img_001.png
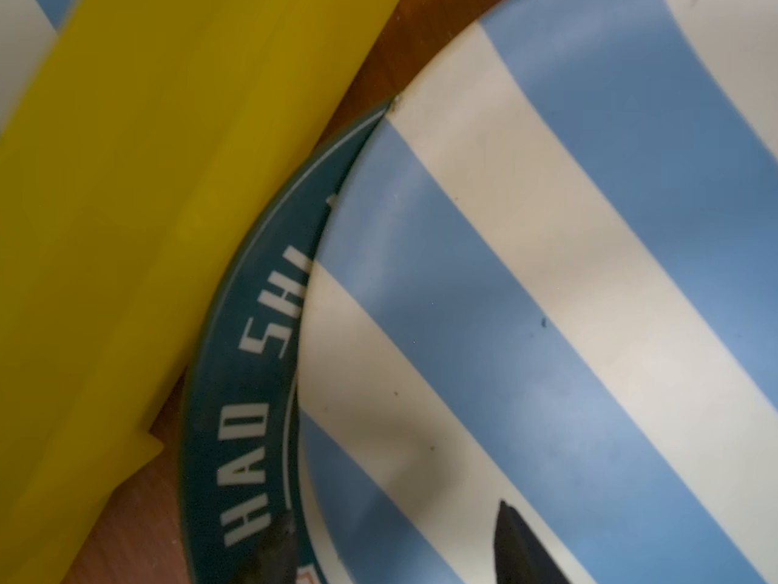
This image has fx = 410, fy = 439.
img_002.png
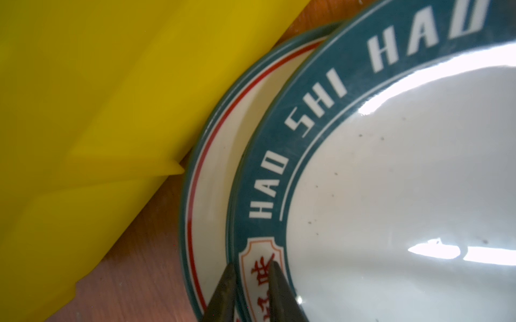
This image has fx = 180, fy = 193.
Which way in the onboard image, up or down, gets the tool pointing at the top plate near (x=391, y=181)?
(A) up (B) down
A
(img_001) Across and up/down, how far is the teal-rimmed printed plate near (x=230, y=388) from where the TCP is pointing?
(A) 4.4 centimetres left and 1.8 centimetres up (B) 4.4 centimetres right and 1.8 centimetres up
A
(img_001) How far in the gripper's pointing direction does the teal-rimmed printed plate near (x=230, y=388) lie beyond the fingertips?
2.6 centimetres
